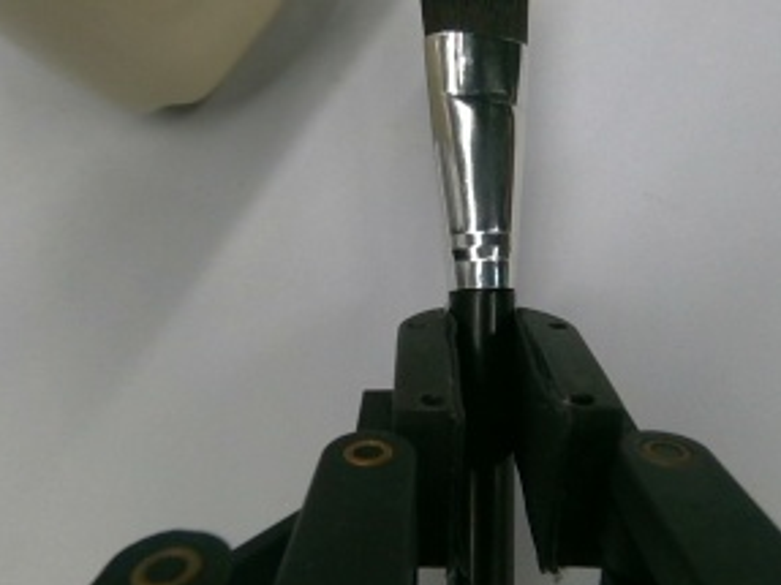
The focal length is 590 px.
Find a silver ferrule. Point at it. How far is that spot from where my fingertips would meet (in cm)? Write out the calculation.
Where the fingertips would meet: at (473, 365), depth ≈ 11.4 cm
Silver ferrule: at (472, 61), depth ≈ 9.2 cm
Ahead = object depth - fingertip depth = 9.2 - 11.4 = -2.2 cm
Right of the fingertips ≈ -0.2 cm
Down from the fingertips ≈ -4.9 cm
Straight-line distance = √(ahead² + right² + down²) = √((-2.2)² + (-0.2)² + (-4.9)²) = 5.4 cm
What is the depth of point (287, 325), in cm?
12.9
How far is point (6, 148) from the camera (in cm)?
14.0
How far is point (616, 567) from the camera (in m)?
0.072
